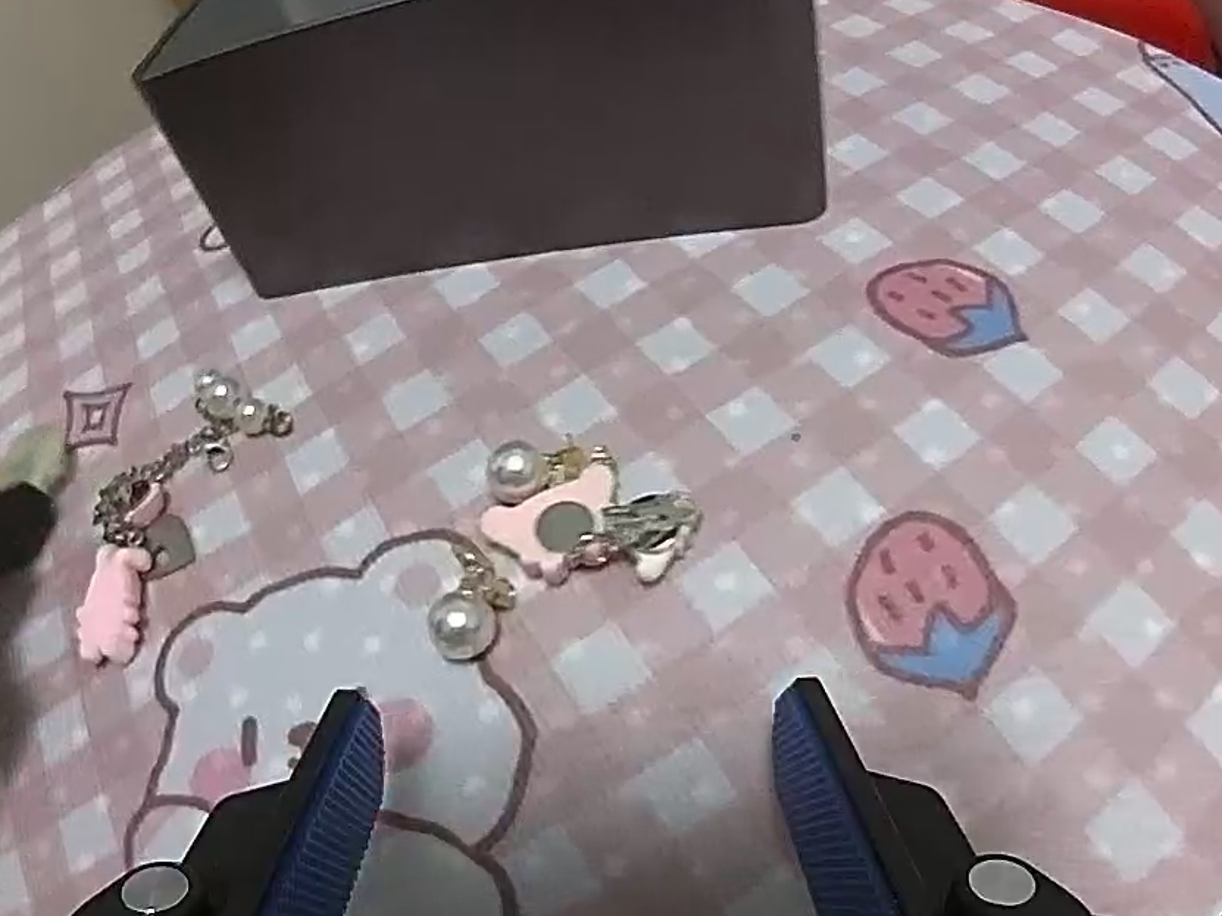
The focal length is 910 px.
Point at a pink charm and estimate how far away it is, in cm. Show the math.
Position in the image: (538, 528)
Edge pixels: (514, 556), (588, 464)
Span in the image = √((588 - 514)² + (556 - 464)²) = 118 px
Physical span ≈ 2.2 cm
Distance from the camera = focal length × physical span / span in the image = 910 × 2.2 / 118 = 17.0 cm
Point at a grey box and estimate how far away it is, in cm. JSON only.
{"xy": [547, 50], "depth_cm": 16.1}
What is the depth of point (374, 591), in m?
0.161
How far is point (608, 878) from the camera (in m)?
0.123
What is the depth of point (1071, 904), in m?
0.069
